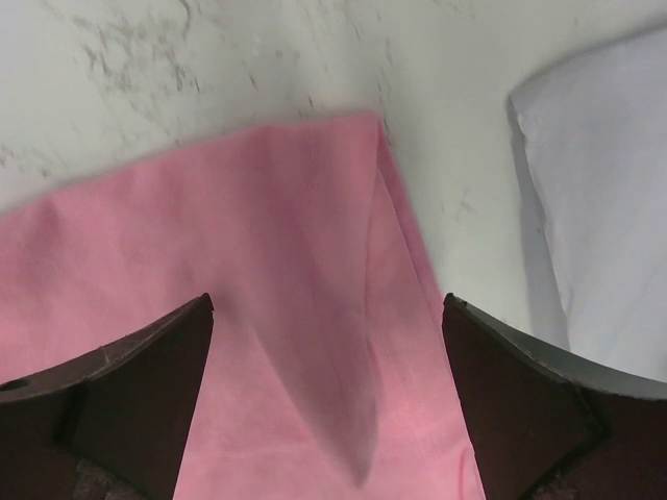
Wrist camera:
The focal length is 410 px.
> left shift needed to align gripper with the white sheet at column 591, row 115? Return a boolean.
false
> What depth does the camera see the white sheet at? (in meters) Number only.
0.145
> Tell me how far the end effector's fingertips are from the pink cloth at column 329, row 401. (in meters) Number only.
0.049
